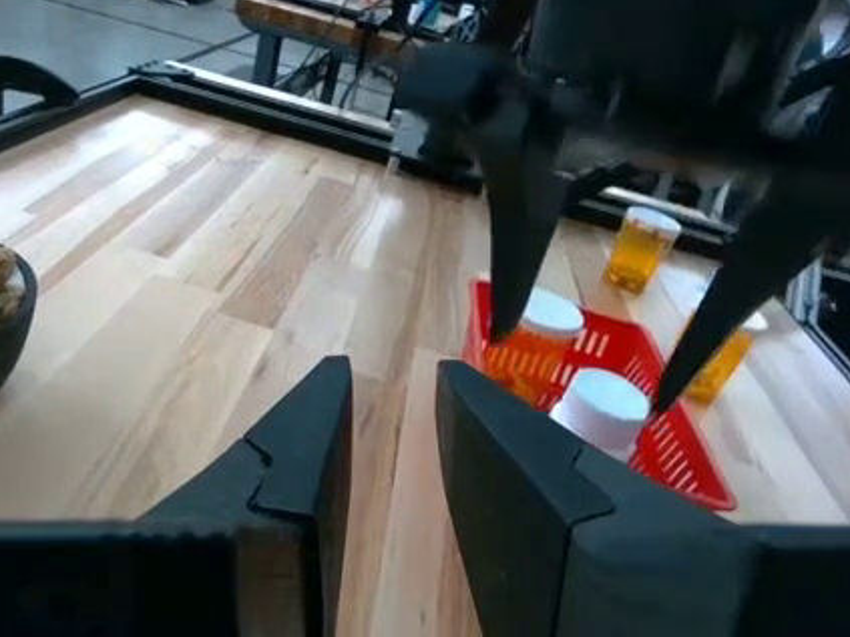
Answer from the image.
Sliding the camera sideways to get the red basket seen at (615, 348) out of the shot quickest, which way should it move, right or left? left
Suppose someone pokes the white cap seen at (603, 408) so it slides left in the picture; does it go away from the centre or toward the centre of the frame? toward the centre
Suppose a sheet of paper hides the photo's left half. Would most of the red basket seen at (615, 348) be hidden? no
